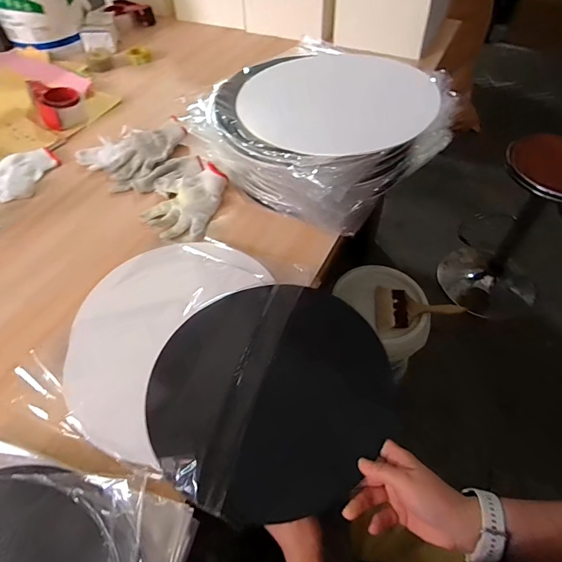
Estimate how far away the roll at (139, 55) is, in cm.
114.1
